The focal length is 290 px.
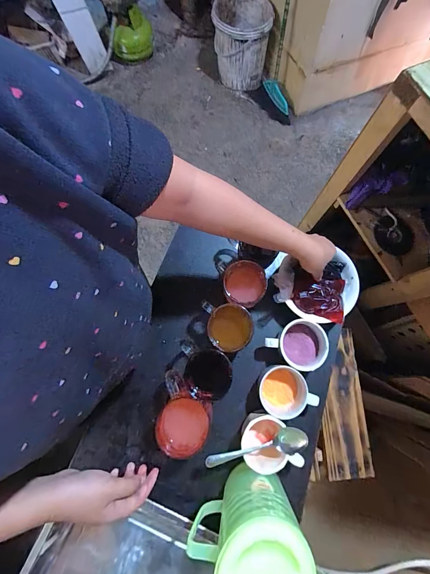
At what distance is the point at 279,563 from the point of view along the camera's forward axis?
1.207 feet

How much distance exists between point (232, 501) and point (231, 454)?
7.3 centimetres

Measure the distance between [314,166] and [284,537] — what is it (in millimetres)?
1409

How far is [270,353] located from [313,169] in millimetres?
1134

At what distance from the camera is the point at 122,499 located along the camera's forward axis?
46.9 cm

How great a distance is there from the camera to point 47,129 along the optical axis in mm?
197

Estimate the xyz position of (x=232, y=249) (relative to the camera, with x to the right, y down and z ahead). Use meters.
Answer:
(0.042, -0.091, 0.619)

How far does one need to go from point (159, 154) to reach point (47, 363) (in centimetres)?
21.4

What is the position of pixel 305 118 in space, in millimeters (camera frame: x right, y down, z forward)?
(492, -921, 1387)

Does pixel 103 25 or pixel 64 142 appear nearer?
pixel 64 142

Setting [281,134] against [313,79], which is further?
[281,134]

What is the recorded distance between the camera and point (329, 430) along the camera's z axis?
661 millimetres

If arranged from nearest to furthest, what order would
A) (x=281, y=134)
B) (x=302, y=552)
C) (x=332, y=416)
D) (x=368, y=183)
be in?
(x=302, y=552) → (x=368, y=183) → (x=332, y=416) → (x=281, y=134)

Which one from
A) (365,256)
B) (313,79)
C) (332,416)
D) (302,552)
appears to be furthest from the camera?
(313,79)

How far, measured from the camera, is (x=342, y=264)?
0.556 metres

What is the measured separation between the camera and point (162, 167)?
287mm

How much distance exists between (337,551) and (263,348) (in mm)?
546

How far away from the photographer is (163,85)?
1.422 meters

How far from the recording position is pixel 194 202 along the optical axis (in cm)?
35.2

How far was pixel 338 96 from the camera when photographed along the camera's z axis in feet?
4.469

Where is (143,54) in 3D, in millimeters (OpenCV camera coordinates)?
(-361, -1197, 1346)

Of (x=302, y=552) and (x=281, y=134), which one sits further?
(x=281, y=134)

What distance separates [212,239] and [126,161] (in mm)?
385
